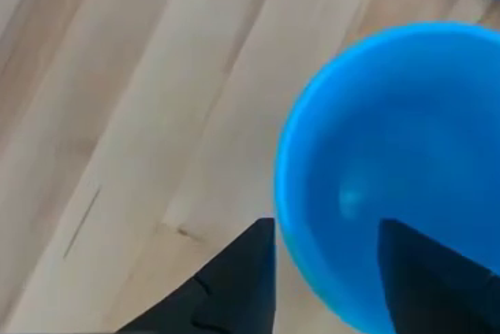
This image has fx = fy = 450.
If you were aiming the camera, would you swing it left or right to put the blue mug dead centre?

right

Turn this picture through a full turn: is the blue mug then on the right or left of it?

right

